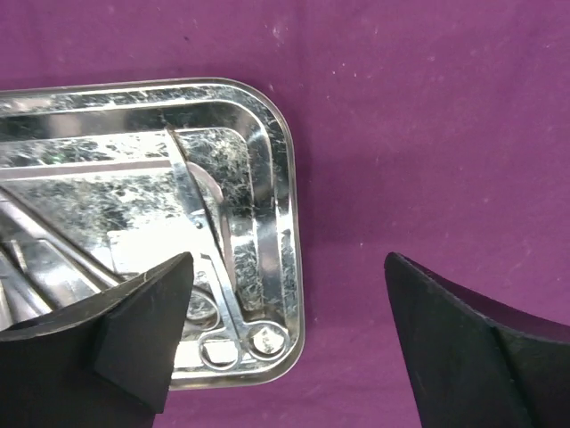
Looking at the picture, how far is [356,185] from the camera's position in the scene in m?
0.173

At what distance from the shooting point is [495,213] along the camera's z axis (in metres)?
0.180

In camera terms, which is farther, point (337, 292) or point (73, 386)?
point (337, 292)

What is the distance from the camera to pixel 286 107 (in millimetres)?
161

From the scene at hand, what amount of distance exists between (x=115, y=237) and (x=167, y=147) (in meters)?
0.055

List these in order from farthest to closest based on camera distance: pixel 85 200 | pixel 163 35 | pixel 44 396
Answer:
pixel 85 200, pixel 163 35, pixel 44 396

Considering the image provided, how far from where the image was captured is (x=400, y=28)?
15.2cm

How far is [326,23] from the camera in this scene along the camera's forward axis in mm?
151

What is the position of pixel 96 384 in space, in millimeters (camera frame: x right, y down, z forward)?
(-43, 36, 76)

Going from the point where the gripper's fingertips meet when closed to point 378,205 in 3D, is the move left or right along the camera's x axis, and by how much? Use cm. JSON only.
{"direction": "right", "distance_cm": 4.5}

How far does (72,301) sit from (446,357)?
0.615 ft

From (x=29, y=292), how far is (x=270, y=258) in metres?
0.131

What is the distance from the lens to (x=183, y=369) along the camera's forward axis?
204 mm

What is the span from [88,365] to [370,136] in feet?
0.464

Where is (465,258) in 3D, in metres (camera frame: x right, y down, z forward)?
(0.093, 0.021, 0.187)

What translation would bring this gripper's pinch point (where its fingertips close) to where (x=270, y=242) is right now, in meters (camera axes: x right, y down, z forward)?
(-0.010, -0.006, 0.031)

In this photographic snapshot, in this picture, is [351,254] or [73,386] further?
[351,254]

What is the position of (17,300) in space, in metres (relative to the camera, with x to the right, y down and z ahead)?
(-0.149, 0.044, 0.187)

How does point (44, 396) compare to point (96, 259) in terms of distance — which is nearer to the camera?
point (44, 396)

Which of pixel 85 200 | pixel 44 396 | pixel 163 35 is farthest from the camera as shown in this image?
pixel 85 200

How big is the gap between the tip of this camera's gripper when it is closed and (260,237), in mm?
35

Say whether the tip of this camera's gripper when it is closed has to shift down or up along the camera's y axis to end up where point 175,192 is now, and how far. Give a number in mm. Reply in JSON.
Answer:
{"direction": "up", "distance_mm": 31}

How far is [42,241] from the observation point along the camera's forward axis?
0.178 m

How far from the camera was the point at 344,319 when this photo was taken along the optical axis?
0.647 feet

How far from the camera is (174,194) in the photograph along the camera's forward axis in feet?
0.564

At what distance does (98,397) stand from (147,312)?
28mm

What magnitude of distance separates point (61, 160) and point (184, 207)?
0.062 metres
